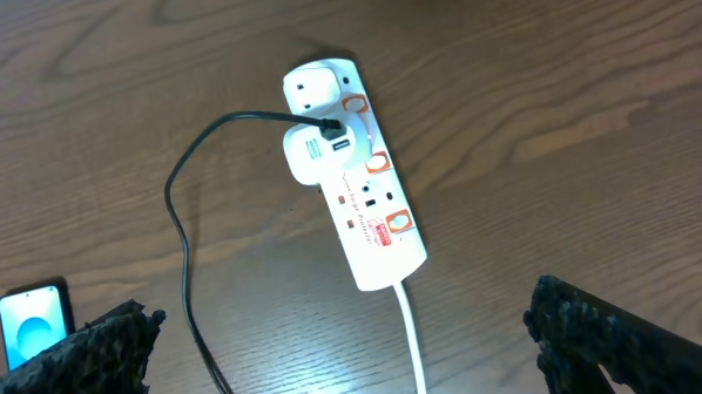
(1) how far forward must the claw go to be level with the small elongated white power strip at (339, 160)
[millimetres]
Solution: 207 mm
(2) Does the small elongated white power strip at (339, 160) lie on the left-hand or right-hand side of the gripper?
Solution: Right
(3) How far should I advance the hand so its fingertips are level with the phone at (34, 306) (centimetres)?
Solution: 22.2 cm
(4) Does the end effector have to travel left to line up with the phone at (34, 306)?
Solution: Yes
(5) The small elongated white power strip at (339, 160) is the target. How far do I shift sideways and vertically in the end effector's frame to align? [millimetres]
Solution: 11 mm right, 36 mm down
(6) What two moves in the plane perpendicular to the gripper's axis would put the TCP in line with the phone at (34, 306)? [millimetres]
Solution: 295 mm left, 201 mm down
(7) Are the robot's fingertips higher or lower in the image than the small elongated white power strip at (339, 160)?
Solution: Lower
